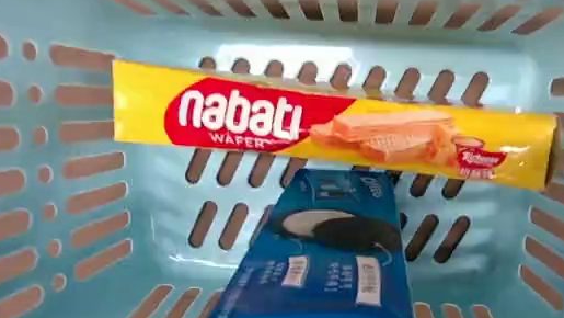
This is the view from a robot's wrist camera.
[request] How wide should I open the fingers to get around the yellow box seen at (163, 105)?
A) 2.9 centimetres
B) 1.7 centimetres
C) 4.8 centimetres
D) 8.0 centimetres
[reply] A
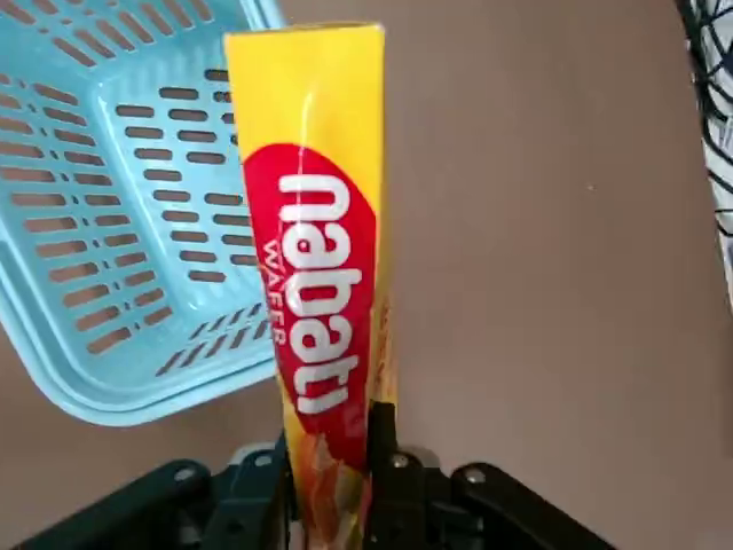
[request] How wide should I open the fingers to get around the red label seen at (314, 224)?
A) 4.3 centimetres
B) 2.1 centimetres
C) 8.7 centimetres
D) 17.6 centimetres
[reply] B
